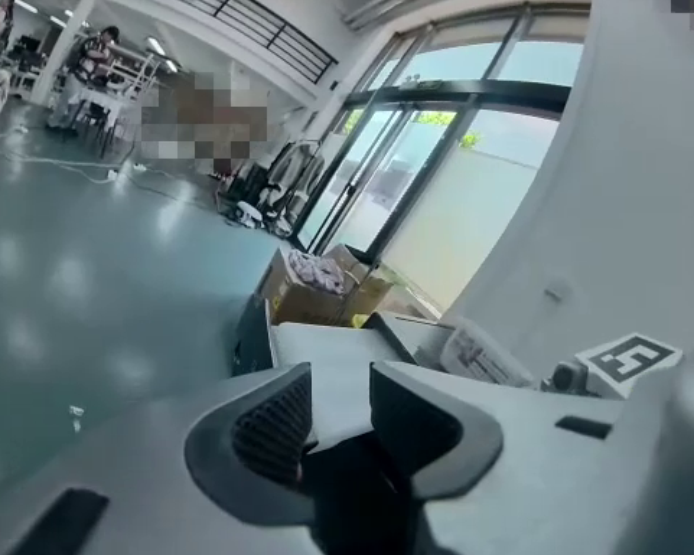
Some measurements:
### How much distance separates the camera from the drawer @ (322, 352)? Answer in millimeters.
Approx. 310 millimeters.

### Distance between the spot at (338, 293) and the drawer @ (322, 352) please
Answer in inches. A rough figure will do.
Approx. 40 inches.

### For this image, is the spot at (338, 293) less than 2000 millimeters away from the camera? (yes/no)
Yes.

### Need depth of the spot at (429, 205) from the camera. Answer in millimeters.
Approx. 1722 millimeters.

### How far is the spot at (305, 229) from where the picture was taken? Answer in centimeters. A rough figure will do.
Approx. 301 centimeters.

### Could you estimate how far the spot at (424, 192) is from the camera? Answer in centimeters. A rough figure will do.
Approx. 178 centimeters.

